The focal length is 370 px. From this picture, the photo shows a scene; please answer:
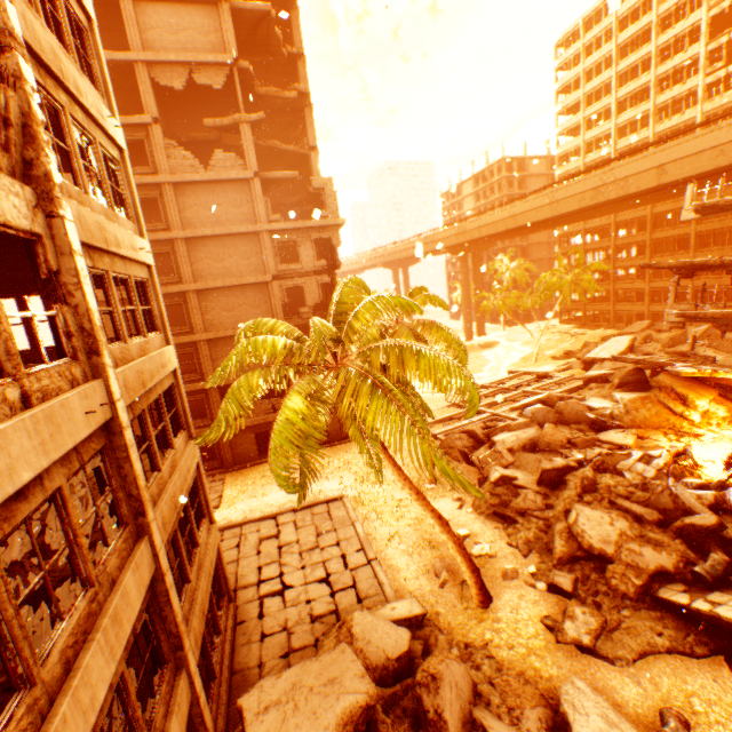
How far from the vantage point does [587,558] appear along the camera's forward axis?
40.7ft

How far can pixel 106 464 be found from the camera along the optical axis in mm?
6152

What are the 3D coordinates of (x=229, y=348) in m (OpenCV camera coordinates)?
(-9.00, -1.17, 24.11)

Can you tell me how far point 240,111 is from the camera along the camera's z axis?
22125 millimetres

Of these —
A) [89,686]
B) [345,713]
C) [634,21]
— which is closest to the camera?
[89,686]

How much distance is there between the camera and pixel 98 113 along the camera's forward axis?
8.32 meters

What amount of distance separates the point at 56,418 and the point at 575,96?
231ft

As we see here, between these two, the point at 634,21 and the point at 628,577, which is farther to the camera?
the point at 634,21

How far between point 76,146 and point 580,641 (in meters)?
16.5

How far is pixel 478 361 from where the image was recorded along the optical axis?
2271 inches

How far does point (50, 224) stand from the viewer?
562 centimetres

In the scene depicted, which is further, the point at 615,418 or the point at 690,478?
the point at 615,418

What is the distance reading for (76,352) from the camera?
18.9ft

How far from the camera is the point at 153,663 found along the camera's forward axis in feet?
23.6

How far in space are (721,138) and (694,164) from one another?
207cm

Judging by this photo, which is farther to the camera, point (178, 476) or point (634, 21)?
point (634, 21)

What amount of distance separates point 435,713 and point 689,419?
69.0 feet

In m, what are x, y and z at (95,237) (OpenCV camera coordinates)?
(-5.09, -2.42, 6.89)

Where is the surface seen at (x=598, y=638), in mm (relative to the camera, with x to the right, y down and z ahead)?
(6374, 7471, 10023)

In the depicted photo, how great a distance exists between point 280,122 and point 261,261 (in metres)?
13.7

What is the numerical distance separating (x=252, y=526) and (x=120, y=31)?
2948 cm

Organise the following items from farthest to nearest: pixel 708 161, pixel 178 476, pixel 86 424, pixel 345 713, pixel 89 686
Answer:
1. pixel 708 161
2. pixel 178 476
3. pixel 345 713
4. pixel 86 424
5. pixel 89 686

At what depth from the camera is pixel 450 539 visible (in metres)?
11.7
